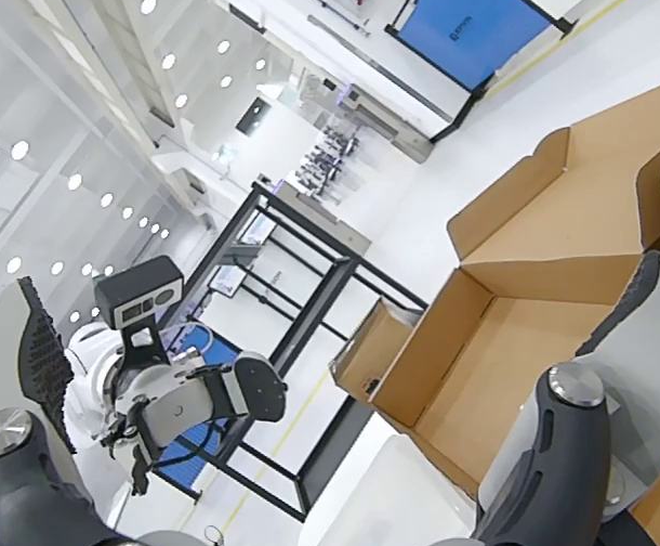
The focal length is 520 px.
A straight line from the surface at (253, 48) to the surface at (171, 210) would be 1.9 m long.
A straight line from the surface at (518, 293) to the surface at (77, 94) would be 4.9 m long.
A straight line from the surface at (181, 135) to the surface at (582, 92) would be 3.7 m long.
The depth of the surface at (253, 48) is 5.0 m.
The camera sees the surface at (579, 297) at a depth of 0.5 m.
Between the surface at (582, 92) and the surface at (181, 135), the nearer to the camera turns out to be the surface at (582, 92).
